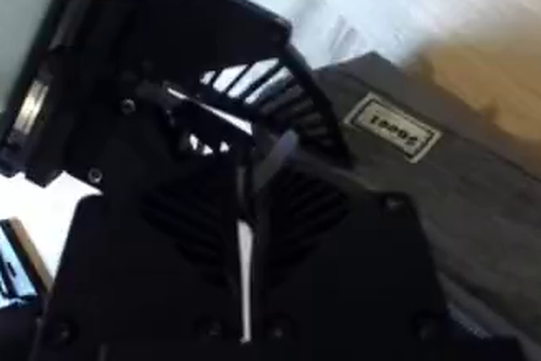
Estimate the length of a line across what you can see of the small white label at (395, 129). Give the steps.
Actual size ≈ 3.5 cm
Edges: (353, 105), (429, 149)
Apparent size = √((429 − 353)² + (149 − 105)²) = 88 px
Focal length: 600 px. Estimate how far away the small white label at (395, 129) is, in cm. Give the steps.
Depth = focal length × actual size ÷ apparent size = 600 × 3.5 ÷ 88 = 23.9 cm
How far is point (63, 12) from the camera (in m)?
0.191
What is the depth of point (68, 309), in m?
0.116
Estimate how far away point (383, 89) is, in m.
0.261
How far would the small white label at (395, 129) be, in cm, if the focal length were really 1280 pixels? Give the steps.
Depth = focal length × actual size ÷ apparent size = 1280 × 3.5 ÷ 88 = 50.9 cm
